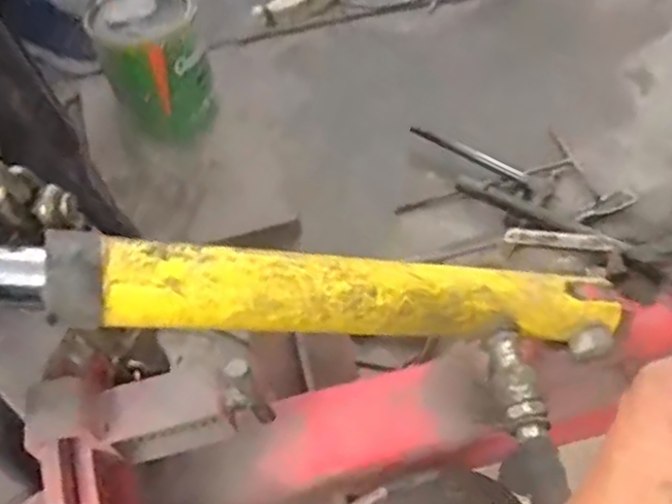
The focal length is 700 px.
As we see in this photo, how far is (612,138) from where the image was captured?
114.7cm

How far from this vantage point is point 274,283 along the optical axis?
0.462 meters

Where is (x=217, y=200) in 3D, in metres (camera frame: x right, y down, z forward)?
(-0.183, -0.077, 1.128)

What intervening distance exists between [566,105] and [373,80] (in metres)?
0.327

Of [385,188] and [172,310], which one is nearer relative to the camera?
[172,310]

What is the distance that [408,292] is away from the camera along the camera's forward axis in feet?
1.643

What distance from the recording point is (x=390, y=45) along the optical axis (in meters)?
1.285

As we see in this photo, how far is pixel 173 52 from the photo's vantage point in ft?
3.559

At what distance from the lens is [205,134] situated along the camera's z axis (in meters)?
1.200

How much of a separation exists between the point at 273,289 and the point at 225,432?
0.190 meters

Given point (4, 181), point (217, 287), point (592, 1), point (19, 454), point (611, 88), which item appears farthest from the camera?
point (592, 1)

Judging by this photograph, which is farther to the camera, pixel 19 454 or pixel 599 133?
pixel 599 133

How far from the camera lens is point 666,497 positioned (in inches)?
9.06

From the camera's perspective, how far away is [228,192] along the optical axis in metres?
1.135

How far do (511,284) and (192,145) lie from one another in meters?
0.776

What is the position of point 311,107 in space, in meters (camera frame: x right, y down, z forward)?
(-0.038, -0.237, 1.209)

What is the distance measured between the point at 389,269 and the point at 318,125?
72.4cm

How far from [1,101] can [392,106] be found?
2.457ft

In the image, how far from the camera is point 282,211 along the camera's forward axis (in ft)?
3.660

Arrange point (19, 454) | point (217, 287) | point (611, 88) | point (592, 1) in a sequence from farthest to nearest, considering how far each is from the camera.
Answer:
point (592, 1)
point (611, 88)
point (19, 454)
point (217, 287)

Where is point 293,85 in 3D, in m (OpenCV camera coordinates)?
(-0.070, -0.279, 1.233)

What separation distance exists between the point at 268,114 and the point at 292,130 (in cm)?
5.1

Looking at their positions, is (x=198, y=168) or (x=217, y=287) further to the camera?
(x=198, y=168)
